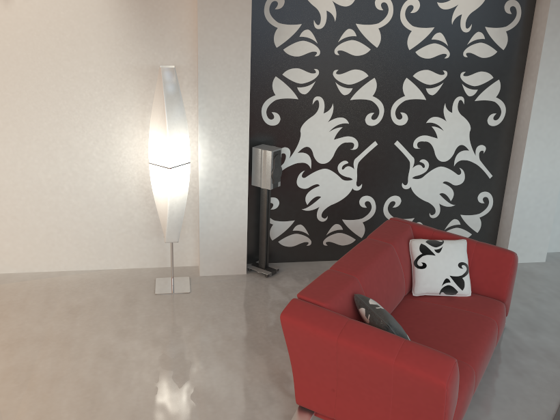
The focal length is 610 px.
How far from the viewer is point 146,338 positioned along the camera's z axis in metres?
4.24

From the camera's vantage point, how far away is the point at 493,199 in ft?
18.4

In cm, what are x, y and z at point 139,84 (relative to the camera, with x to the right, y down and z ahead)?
(-110, -99, 472)

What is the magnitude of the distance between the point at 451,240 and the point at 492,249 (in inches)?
11.1

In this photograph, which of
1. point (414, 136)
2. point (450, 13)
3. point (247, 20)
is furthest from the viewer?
point (414, 136)

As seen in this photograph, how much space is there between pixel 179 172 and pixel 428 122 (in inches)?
86.7

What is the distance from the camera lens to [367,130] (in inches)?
204

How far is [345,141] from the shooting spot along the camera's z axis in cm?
517

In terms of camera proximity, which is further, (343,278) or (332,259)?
(332,259)

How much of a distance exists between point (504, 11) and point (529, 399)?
121 inches

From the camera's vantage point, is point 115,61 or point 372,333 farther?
point 115,61

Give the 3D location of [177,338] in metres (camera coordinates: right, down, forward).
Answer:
(-0.72, 0.90, 4.25)

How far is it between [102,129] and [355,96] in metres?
2.08

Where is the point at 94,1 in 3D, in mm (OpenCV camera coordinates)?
(-1383, -1554, 4452)

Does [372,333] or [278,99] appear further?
[278,99]

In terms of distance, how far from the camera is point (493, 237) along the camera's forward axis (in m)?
5.76

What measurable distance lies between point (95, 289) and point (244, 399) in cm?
181

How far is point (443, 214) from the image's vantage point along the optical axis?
5.58 m

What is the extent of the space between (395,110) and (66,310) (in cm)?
310

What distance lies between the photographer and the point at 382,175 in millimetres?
5341

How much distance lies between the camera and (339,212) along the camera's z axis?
17.7ft

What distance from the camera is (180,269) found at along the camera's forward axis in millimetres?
5267

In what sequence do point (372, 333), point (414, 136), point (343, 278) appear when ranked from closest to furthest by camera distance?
point (372, 333)
point (343, 278)
point (414, 136)
